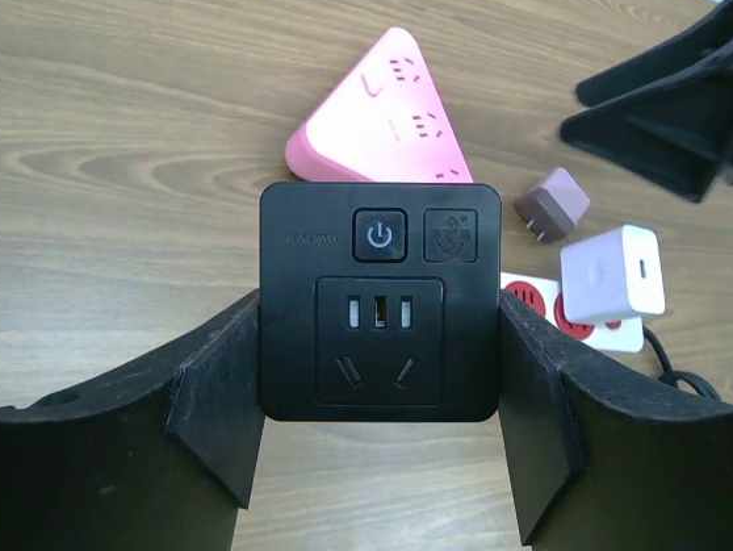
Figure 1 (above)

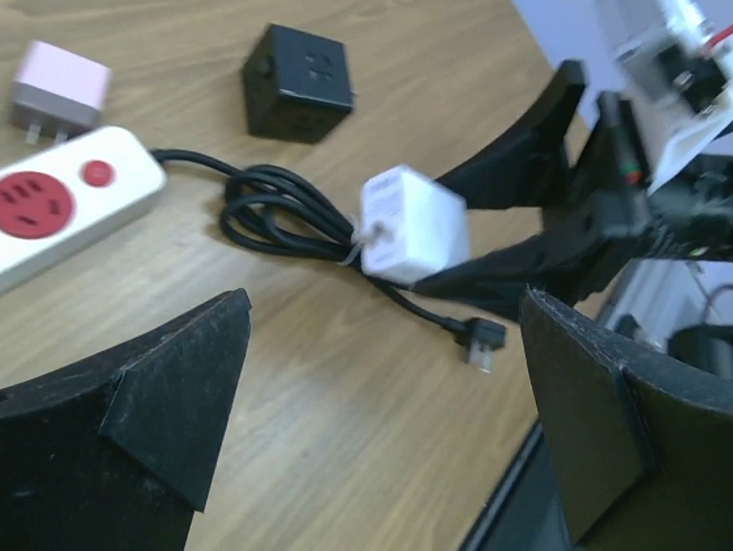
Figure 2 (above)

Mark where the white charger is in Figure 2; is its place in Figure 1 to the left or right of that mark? Right
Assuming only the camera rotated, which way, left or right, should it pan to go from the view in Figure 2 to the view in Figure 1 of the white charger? Left
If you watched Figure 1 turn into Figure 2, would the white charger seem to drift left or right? Left
